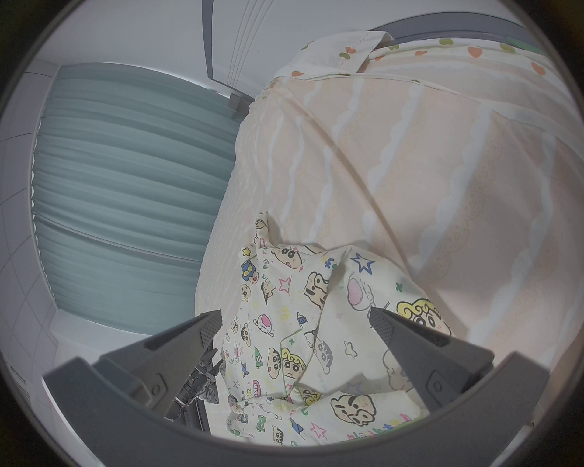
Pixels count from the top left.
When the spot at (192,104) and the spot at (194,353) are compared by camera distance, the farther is the spot at (192,104).
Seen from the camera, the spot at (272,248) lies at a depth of 0.239 m.
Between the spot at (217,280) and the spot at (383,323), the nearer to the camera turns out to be the spot at (383,323).
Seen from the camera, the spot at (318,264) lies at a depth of 0.168 m.
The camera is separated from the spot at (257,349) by 0.261 m.
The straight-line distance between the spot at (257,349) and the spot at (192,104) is 1.721 m.
